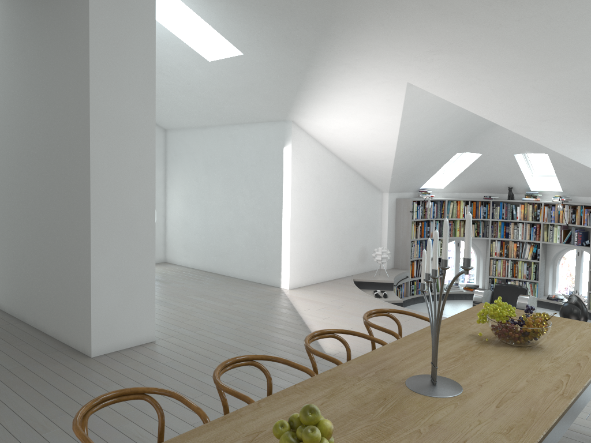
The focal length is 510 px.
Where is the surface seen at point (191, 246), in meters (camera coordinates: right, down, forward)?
(-1.94, 0.75, 9.60)

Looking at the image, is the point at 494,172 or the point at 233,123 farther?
the point at 494,172

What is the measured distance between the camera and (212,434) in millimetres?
1955

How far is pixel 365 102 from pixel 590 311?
594cm

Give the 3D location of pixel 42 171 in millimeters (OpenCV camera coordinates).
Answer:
(-2735, -380, 5529)

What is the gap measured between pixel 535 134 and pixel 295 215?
356 cm

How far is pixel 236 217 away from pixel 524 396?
6734 mm

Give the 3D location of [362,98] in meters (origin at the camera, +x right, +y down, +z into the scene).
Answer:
(0.85, -1.37, 6.49)

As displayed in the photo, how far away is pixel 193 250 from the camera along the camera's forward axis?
9.57 m

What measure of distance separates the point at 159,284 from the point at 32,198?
2868 millimetres

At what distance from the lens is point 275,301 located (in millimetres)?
7215

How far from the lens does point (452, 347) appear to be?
3.00 m

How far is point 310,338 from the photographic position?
11.2ft

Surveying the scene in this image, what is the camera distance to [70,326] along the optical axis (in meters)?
5.20

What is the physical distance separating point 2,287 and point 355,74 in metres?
5.12

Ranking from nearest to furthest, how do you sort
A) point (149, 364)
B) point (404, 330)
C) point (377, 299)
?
1. point (149, 364)
2. point (404, 330)
3. point (377, 299)

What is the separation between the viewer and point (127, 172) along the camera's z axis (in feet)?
16.7

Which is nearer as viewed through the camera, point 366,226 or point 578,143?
point 578,143

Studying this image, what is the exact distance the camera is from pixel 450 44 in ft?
16.2

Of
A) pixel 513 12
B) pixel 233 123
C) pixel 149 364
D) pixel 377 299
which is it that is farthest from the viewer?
pixel 233 123

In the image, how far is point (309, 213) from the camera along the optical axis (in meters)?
8.22

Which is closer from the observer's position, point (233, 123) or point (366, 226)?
point (233, 123)

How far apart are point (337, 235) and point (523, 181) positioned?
13.0 feet
